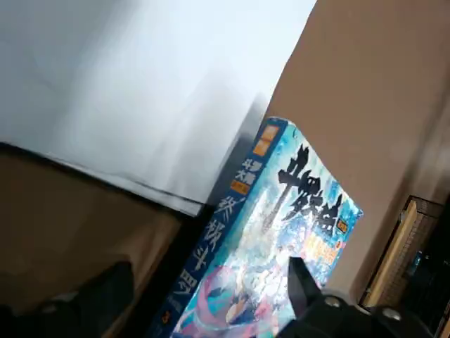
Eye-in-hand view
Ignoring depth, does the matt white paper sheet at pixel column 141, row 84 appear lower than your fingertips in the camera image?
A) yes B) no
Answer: B
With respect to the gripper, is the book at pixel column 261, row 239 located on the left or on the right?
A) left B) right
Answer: B
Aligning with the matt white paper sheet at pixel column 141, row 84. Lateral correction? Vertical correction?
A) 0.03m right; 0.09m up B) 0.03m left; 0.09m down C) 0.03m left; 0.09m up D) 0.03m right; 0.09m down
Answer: C
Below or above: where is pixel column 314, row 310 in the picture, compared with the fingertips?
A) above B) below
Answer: B
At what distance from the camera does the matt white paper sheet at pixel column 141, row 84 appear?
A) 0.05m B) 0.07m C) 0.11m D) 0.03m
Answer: C
